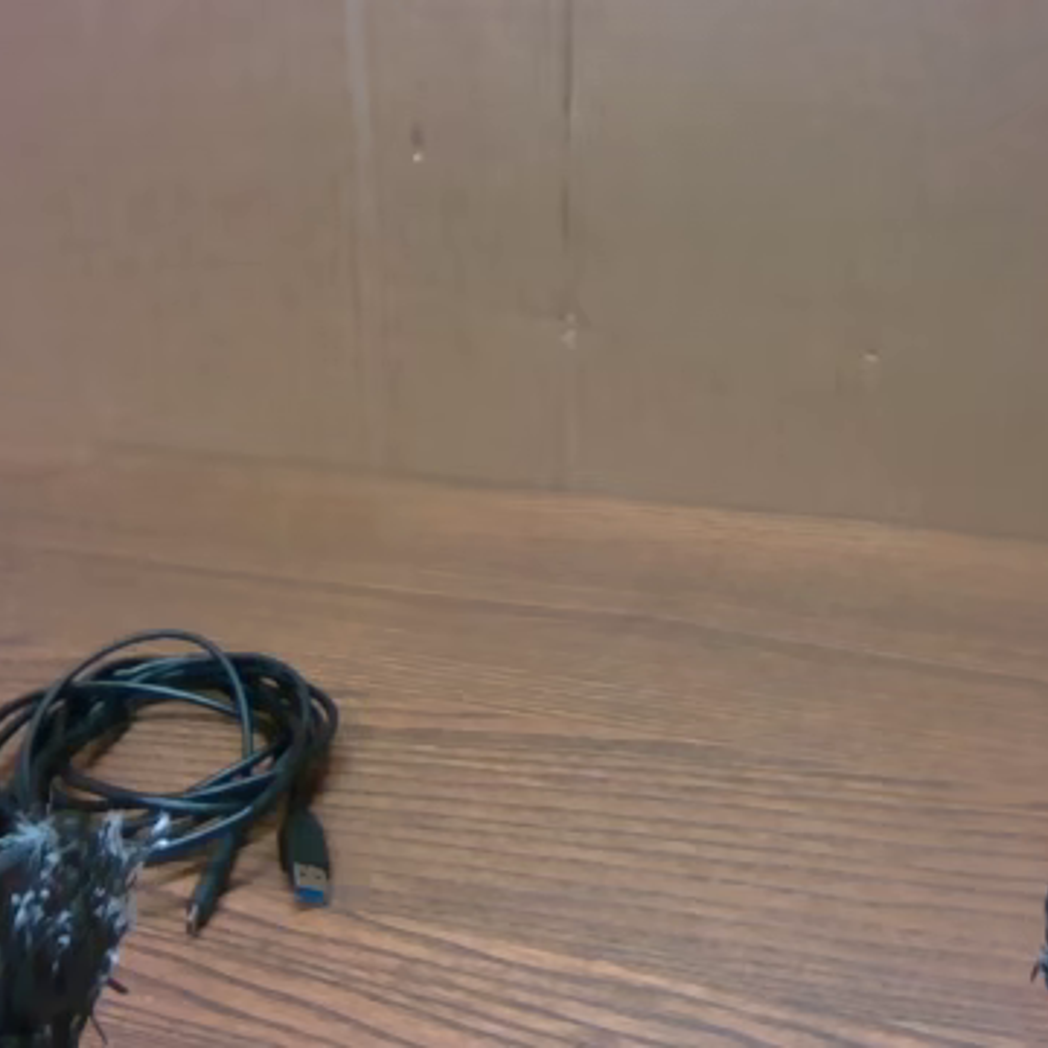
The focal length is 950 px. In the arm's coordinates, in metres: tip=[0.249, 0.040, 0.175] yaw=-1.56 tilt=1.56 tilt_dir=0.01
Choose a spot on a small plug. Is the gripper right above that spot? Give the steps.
Small plug: pixel (301, 831)
Where the gripper would land: below the image
Gap right in the image ≈ -0.107 m
Gap up in the image ≈ 0.194 m
Image right, in the arm's axes = (cos(yaw), sin(yaw)) = (cos(-1.56), sin(-1.56)) = (0.011, -1.000)
Image up, in the arm's axes = (-sin(yaw), cos(yaw)) = (1.000, 0.011)
Move = gap right · image right + gap up · image up = -0.107 · (0.011, -1.000) + 0.194 · (1.000, 0.011) = (0.193, 0.109) m
New position = tip + move = (0.249, 0.040) + (0.193, 0.109) = (0.442, 0.149) m
Distance to move = √(0.193² + 0.109²) = 0.222 m
Lined up (within 0.02 m)? 0.222 ≥ 0.02, so no
